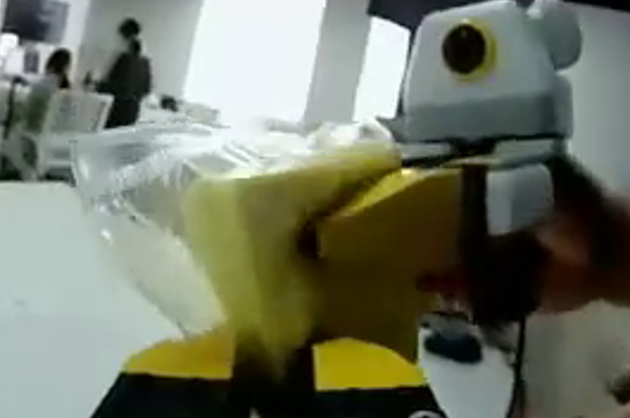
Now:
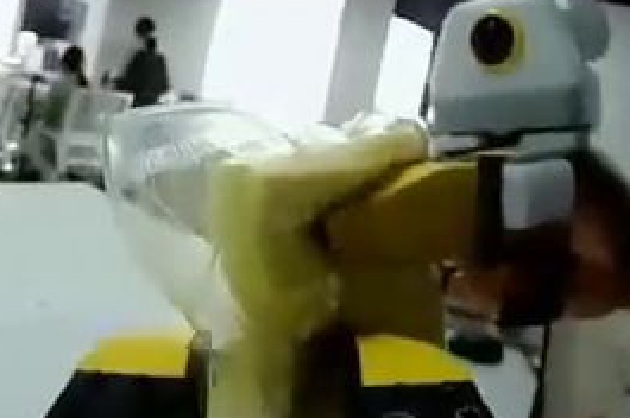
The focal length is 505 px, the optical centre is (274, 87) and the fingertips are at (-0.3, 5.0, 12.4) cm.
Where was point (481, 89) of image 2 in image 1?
[454, 97]
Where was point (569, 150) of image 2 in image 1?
[546, 157]
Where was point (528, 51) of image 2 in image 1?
[500, 60]
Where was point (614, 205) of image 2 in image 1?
[587, 207]
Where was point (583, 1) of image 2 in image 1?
[555, 10]
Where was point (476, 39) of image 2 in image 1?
[448, 48]
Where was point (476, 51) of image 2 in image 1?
[448, 60]
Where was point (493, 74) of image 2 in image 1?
[465, 83]
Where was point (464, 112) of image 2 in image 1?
[437, 121]
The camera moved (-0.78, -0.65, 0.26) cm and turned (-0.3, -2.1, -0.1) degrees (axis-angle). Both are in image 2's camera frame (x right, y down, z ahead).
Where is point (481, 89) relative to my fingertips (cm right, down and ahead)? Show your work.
Same point in image 1: (454, 97)
Lens distortion: too large to triangulate
Depth by eye ≈ 22.4 cm
Right of the camera ≈ 9.8 cm
Down from the camera ≈ 0.1 cm
Offset = (right, down, depth) - fingertips = (9.8, 0.1, 22.4) - (-0.3, 5.0, 12.4) = (10.1, -4.9, 10.0) cm
Is that point where the fingertips would close? no
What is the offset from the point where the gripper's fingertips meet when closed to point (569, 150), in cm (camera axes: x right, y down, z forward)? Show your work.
Same point in image 1: (546, 157)
Lens distortion: too large to triangulate
Depth by eye ≈ 19.9 cm
Right of the camera ≈ 13.3 cm
Down from the camera ≈ 2.9 cm
Offset = (right, down, depth) - fingertips = (13.3, 2.9, 19.9) - (-0.3, 5.0, 12.4) = (13.6, -2.1, 7.5) cm
Is that point where the fingertips would close? no
